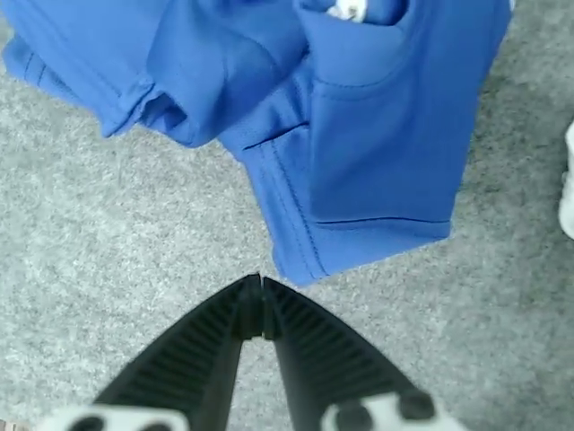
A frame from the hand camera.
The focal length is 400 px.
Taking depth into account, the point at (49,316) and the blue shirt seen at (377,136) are 213 mm apart.
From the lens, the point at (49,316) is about 239 mm away.
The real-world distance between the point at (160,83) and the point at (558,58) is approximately 179 mm.
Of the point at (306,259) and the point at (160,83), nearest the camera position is the point at (160,83).
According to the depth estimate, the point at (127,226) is 223 mm from the camera.
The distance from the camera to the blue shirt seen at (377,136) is 154 mm.
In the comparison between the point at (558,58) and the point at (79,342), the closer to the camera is the point at (558,58).
